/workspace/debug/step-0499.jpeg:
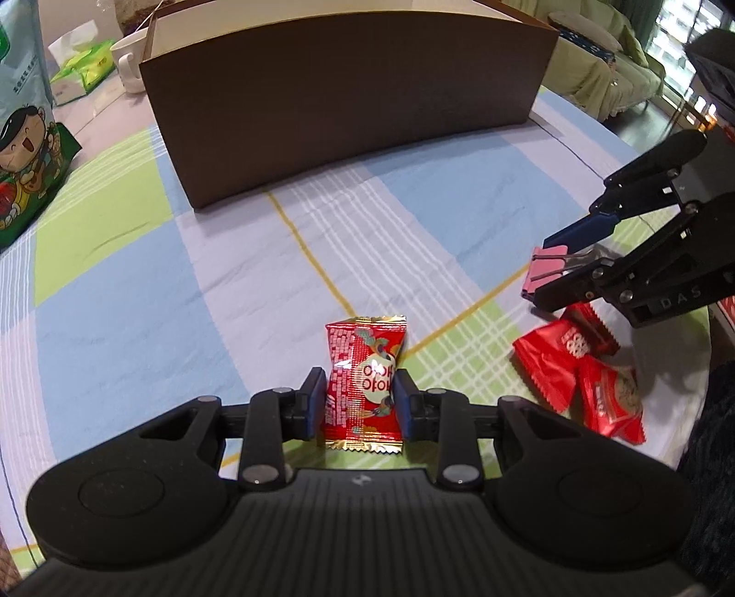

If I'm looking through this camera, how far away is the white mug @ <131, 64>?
28.6 cm.
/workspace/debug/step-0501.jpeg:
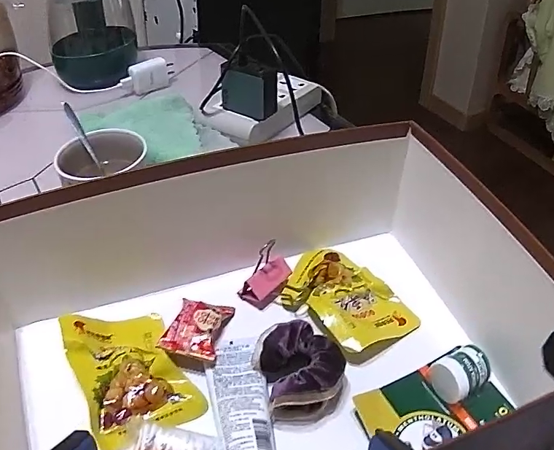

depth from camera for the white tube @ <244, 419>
31.6 cm.
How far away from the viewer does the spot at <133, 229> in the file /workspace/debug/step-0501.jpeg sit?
37.8 cm.
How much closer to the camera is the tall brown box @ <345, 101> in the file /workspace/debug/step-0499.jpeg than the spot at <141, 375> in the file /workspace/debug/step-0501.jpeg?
13.4 cm.
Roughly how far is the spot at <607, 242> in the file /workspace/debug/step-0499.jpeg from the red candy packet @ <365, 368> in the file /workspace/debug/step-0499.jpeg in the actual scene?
22.9 cm.
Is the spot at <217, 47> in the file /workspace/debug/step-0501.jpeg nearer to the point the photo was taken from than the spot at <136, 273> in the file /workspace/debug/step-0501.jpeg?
No.
